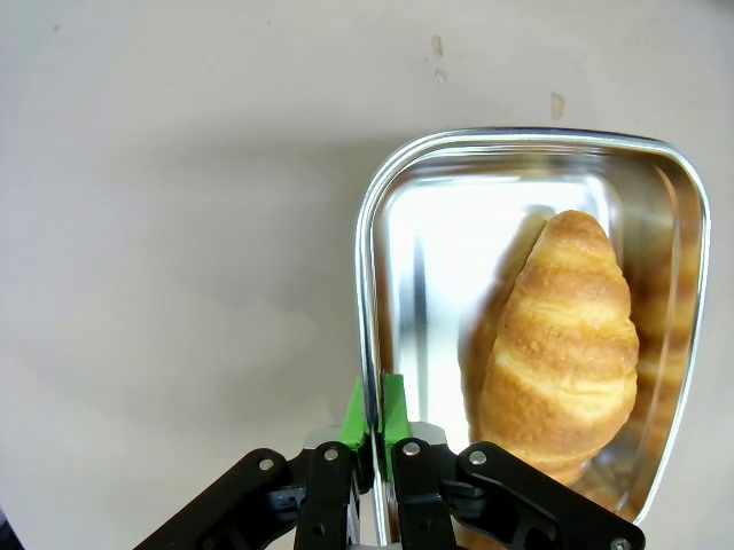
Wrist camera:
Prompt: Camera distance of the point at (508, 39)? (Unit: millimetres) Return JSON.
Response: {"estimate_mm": 151}

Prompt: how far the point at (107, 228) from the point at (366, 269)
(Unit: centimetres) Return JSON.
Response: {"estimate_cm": 13.0}

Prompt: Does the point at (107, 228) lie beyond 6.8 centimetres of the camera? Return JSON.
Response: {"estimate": true}

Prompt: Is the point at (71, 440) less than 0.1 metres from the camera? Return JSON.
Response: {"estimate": false}

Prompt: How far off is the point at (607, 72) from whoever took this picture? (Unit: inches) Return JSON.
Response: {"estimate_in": 6.1}

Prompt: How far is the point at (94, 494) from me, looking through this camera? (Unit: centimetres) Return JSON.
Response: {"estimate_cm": 19.5}

